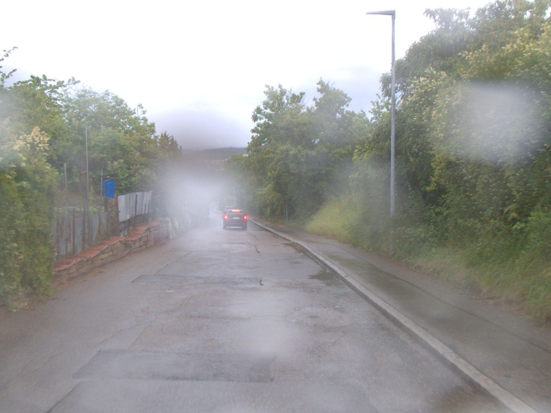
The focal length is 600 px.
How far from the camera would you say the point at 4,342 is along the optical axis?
667 cm

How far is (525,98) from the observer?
371 inches

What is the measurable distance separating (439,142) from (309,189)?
879 inches

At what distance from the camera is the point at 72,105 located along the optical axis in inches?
1453

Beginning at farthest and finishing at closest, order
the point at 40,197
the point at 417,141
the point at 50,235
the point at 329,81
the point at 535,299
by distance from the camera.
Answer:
the point at 329,81 → the point at 417,141 → the point at 50,235 → the point at 40,197 → the point at 535,299

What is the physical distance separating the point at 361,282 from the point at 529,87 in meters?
4.52

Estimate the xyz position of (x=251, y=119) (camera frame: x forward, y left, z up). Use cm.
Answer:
(4386, 175, 605)

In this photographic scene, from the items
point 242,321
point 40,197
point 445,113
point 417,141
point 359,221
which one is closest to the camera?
point 242,321

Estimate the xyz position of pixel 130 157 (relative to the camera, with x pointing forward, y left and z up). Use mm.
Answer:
(27375, 6596, 2114)

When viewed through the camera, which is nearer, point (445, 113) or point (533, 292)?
point (533, 292)

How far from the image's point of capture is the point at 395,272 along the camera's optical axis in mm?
12648

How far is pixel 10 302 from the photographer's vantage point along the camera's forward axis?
8.35m

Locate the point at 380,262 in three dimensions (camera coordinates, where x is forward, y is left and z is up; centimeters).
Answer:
(1491, -260, -131)

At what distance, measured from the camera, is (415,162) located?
16.1 meters

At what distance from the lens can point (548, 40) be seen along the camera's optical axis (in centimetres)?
906

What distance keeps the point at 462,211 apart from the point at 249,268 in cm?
561

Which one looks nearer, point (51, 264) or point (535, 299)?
point (535, 299)

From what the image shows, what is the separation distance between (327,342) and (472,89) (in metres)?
6.14

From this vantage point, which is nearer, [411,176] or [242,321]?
[242,321]

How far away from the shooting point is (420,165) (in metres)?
15.3

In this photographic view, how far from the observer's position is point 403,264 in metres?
14.0

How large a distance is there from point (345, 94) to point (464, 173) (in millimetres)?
23181

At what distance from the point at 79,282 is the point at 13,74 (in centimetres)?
2589
